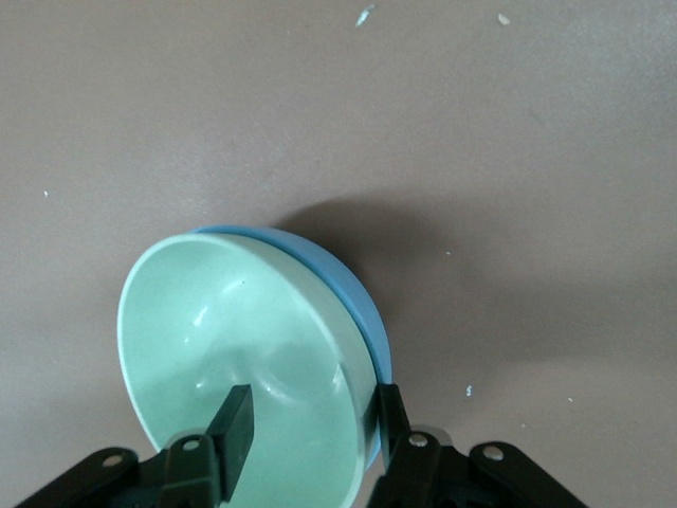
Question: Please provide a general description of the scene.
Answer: A pale green bowl rests inside a blue one, close to the dark fingers of a gripper. Both are seen against a plain greyish-brown surface marked by a soft shadow and a few small, light flecks.

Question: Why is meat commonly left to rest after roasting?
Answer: Resting allows the juices to redistribute, so that the meat remains moist when it is carved.

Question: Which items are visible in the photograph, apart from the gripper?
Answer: Two bowls and small scattered flecks.

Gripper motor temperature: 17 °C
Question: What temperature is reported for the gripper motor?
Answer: 17 °C

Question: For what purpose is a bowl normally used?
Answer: A bowl is normally used to hold, mix or serve food.

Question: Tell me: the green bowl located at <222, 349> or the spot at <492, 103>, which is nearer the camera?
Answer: The spot at <492, 103> is in front.

